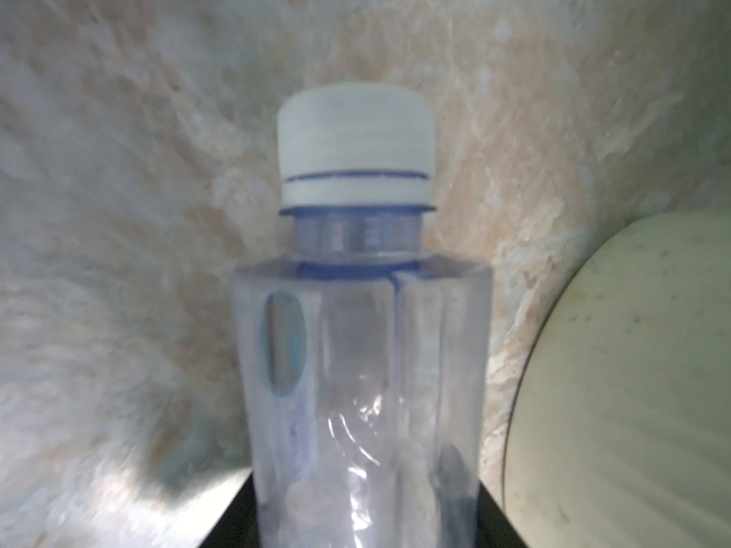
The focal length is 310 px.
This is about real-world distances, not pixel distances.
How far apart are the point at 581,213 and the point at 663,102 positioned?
3.03 inches

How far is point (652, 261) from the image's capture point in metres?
0.130

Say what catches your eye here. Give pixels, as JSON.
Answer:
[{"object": "clear bottle", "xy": [361, 342]}]

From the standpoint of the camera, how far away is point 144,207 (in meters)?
0.075

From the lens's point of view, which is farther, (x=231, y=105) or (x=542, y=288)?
(x=542, y=288)

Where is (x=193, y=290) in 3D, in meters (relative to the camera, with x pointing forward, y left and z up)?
(0.081, 0.046, -0.004)

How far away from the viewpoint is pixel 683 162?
180 millimetres

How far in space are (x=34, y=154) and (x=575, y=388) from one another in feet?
0.588

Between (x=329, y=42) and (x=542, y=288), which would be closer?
(x=329, y=42)

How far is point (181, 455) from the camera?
8.5cm

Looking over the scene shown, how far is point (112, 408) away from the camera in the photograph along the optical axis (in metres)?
0.076

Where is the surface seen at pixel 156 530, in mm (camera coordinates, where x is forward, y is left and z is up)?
(84, 60, -68)

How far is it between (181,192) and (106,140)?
0.018 m

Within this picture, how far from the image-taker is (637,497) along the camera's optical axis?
0.098 meters

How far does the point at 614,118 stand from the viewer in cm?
14.9

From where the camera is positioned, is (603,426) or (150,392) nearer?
(150,392)

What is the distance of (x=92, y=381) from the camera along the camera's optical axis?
74 mm

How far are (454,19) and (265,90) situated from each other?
0.069 meters
